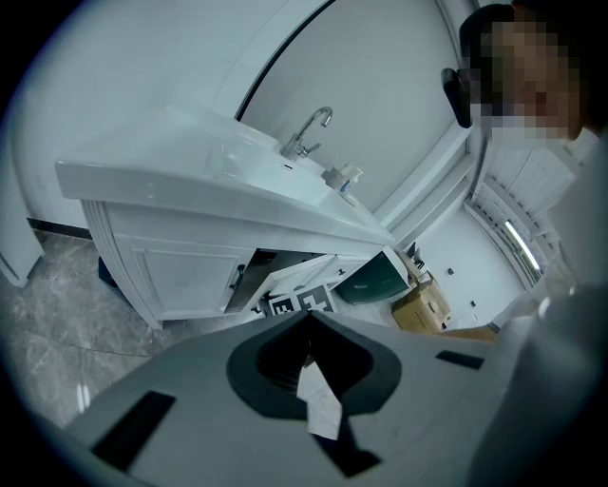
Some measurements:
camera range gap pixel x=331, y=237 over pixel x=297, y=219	14 centimeters
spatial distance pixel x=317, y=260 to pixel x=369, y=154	101 centimeters
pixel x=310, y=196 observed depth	71 centimeters
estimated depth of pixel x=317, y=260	45 centimeters
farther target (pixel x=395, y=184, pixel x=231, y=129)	pixel x=395, y=184
